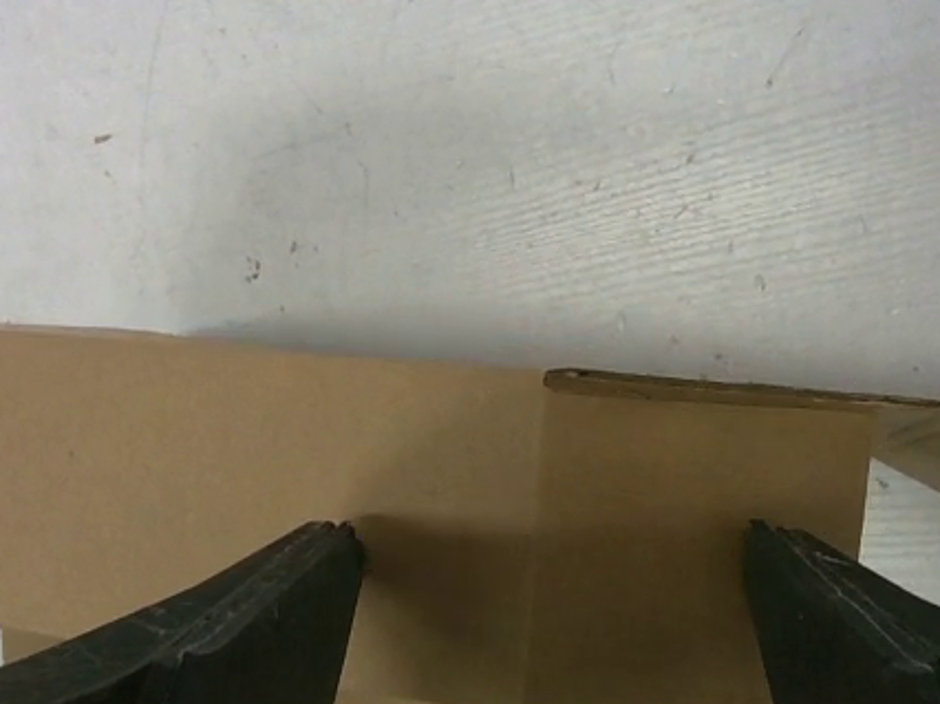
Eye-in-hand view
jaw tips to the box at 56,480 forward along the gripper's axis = 17 mm.
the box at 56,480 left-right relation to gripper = Left.
